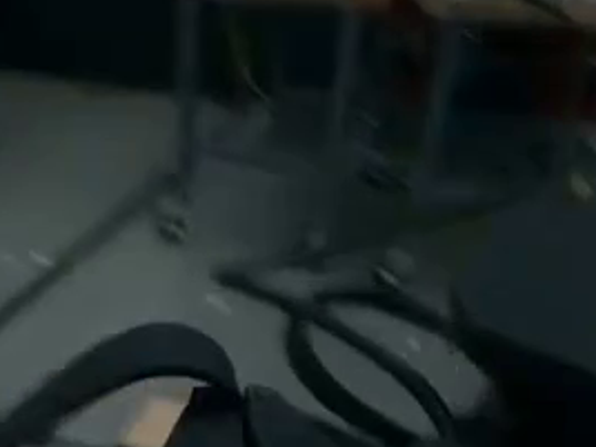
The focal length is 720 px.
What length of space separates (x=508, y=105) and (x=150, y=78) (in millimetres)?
2304

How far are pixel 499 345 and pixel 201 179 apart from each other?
3.409m

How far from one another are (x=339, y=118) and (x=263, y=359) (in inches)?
35.95

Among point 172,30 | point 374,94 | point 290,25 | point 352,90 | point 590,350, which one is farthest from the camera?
point 172,30

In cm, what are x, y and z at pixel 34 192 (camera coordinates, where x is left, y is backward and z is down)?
(122.9, -323.0, -15.0)

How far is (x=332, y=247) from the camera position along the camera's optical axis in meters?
2.944

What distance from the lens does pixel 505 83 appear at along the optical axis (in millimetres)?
3590

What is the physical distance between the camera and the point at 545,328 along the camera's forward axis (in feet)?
0.684

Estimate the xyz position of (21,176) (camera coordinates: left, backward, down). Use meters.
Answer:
(1.359, -3.395, -0.234)

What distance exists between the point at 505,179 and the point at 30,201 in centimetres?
206.3

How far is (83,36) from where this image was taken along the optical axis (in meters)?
4.778

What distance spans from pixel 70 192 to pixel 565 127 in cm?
229.5

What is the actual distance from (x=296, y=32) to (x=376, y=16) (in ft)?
4.111

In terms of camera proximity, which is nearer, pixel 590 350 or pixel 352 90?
pixel 590 350

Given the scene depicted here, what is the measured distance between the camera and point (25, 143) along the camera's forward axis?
3.865 m

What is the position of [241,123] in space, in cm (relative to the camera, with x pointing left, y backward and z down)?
(32.0, -390.2, -52.6)

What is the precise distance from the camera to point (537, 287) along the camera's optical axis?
217 mm

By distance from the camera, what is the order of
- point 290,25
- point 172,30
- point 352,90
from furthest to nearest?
point 172,30 → point 290,25 → point 352,90

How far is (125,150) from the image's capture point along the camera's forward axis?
392.7 cm

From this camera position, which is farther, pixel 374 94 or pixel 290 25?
pixel 290 25

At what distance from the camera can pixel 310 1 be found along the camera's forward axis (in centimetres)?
248.5

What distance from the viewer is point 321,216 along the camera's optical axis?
118.11 inches
